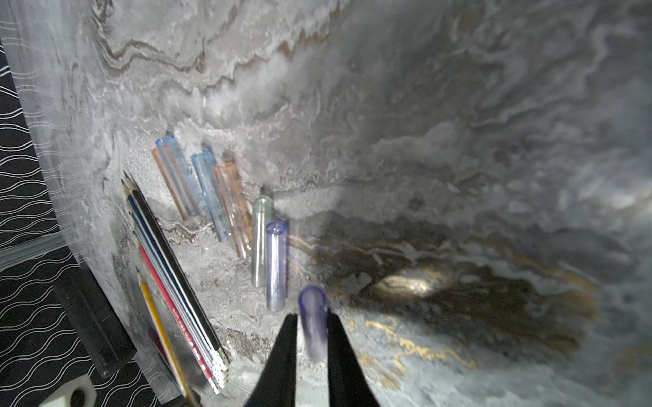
[INFO] closer to camera (the spot at <502, 95> vs the spot at <416, 279>): the spot at <502, 95>
[INFO] closer to camera (the spot at <143, 334> vs the spot at <475, 359>): the spot at <475, 359>
[INFO] closer to camera (the spot at <91, 277> vs the spot at <123, 128>): the spot at <123, 128>
[INFO] range to the spot at <396, 182>: 73 mm
[INFO] the spot at <396, 182> → the spot at <416, 279> length: 33 mm
